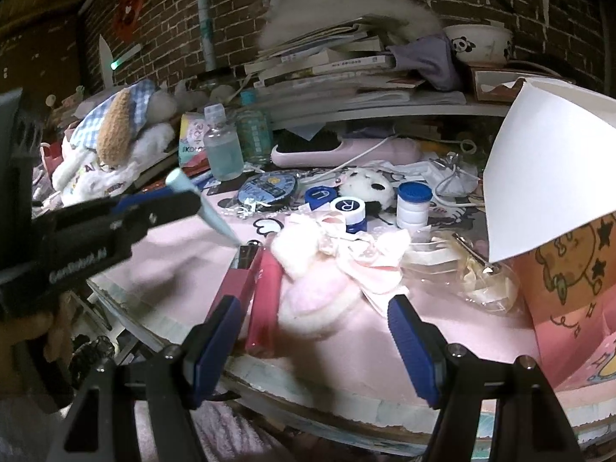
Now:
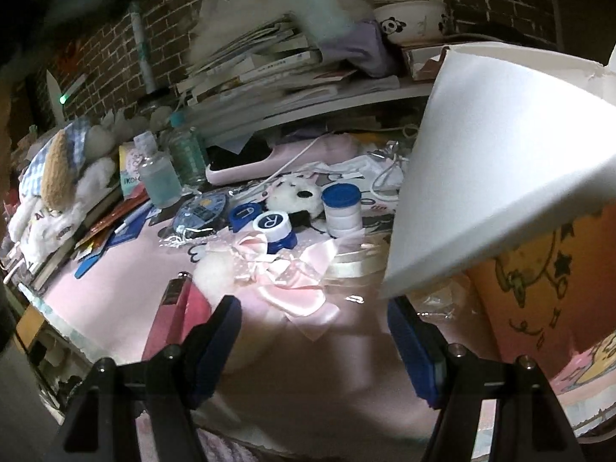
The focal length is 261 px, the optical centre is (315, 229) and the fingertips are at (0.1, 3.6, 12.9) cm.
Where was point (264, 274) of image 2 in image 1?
[346, 251]
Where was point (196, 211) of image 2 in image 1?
[264, 187]
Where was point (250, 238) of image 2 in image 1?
[330, 217]
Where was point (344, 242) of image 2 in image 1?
[416, 234]
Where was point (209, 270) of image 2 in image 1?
[292, 240]
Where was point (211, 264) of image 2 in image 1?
[294, 234]
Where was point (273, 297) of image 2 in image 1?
[355, 271]
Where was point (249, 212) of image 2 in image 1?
[325, 194]
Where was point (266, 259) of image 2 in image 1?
[348, 238]
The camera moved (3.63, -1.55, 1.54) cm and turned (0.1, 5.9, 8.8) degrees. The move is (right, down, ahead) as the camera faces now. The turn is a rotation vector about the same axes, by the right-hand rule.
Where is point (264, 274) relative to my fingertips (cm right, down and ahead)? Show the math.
In image 1: (346, 251)
Lens distortion: small
Corrected for the turn = (346, 251) rotated by (-0.1, -5.9, -8.8) degrees = (322, 248)
Shift in x = 322 - 264 = 58 px
Pixels from centre = 322 - 315 = 7 px
Depth = (focal length × move right - pixels from centre × move ahead) / shift = (261 × 3.63 - 7 × 1.54) / 58 = (947.43 - 10.78) / 58 = 936.65 / 58 = 16.1 cm
Right of the camera = (x - centre x) × depth / focal length = (264 - 315) × 16.1 / 261 = -3.1 cm
Down from the camera = (y - centre y) × depth / focal length = (274 - 229) × 16.1 / 261 = 2.8 cm
From the fingertips = (right, down, depth) - fingertips = (-3.1, 2.8, 16.1) - (0.1, 3.6, 12.9) = (-3.2, -0.8, 3.2) cm
Between the fingers? no
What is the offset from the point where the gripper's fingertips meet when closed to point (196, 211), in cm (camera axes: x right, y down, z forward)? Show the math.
In image 1: (264, 187)
Lens distortion: too large to triangulate
Estimated depth ≈ 25.4 cm
Right of the camera ≈ -12.6 cm
Down from the camera ≈ -2.0 cm
From the fingertips = (right, down, depth) - fingertips = (-12.6, -2.0, 25.4) - (0.1, 3.6, 12.9) = (-12.7, -5.6, 12.5) cm
Between the fingers? no
